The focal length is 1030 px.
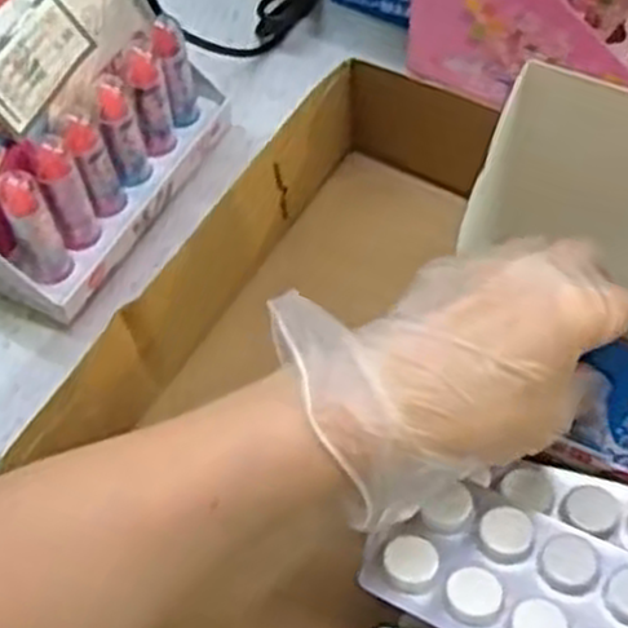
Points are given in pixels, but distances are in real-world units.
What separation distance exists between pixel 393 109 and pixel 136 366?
18.9cm

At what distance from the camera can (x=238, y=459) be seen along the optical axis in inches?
13.26

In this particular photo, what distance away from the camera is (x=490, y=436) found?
35.8 cm

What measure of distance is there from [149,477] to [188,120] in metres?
0.267

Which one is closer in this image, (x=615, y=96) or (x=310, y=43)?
(x=615, y=96)

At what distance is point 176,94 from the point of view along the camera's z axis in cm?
52.6

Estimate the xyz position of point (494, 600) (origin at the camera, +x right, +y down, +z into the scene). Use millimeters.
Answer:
(65, 102, 374)

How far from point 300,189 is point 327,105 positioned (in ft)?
0.147

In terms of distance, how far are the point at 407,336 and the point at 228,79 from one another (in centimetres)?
27.6

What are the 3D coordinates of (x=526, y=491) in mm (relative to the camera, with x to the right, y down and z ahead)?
(85, 71, 414)

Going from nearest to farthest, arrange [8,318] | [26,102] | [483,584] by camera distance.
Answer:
[483,584]
[26,102]
[8,318]

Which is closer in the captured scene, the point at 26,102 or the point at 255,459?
the point at 255,459

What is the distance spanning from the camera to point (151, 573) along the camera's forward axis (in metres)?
0.329

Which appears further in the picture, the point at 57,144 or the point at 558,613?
the point at 57,144

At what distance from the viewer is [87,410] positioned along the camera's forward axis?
1.393ft

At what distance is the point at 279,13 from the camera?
0.617 m

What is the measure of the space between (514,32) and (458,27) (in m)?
0.037

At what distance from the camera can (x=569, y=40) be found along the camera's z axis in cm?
49.6

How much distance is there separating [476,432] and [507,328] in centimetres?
3.8

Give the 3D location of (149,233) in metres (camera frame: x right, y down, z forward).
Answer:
(-0.086, -0.042, 0.539)

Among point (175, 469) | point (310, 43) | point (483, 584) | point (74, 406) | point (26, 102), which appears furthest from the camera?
point (310, 43)

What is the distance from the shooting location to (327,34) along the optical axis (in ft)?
1.993

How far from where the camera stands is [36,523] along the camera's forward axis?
0.324 meters
